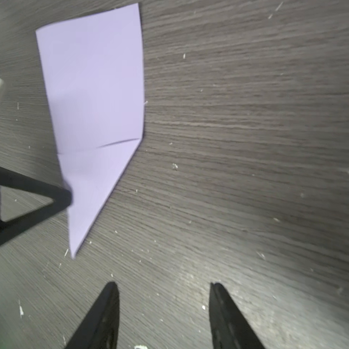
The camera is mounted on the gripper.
Is the paper at (95, 96) sitting left or right of the fingertips? Answer: left
how far forward must the claw go to be level with the paper at (95, 96)
[mm] A rough figure will do. Answer: 158 mm
how much up/down does the arm need to go, in the end effector's frame, to face the paper at (95, 96) straight on
[mm] A rough figure will do. Answer: 35 mm up
